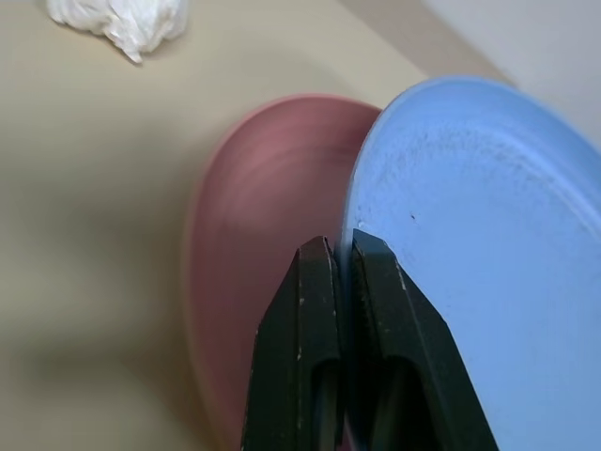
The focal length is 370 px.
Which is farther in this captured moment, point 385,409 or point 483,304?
point 483,304

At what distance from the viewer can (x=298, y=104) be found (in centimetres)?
16.1

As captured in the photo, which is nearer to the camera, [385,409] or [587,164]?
[385,409]

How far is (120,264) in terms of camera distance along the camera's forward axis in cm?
10.8

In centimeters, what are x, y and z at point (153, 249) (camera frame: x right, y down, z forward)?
(-4.3, 0.8, 11.2)

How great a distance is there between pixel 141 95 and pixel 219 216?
6.1 centimetres

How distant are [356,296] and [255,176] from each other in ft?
0.282

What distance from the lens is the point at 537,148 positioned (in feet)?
0.593

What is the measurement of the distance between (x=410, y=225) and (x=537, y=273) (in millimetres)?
75

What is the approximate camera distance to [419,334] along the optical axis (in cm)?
6.3

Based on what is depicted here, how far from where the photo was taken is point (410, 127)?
14.2cm

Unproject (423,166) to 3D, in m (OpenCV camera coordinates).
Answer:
(0.051, -0.023, 0.147)

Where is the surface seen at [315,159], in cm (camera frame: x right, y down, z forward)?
(0.9, -2.9, 16.6)

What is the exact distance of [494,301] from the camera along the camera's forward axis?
0.138m

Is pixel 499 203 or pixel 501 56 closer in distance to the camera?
pixel 499 203

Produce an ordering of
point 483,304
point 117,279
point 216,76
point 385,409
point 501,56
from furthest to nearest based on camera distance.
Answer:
point 501,56, point 216,76, point 483,304, point 117,279, point 385,409

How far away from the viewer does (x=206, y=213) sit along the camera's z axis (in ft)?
0.419

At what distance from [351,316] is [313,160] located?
104 millimetres

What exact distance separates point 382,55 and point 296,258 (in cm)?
26.8

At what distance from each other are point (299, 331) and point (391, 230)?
74 millimetres

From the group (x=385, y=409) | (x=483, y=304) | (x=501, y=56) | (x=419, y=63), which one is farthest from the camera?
(x=501, y=56)

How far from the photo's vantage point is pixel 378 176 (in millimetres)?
130

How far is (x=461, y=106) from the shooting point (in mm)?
156
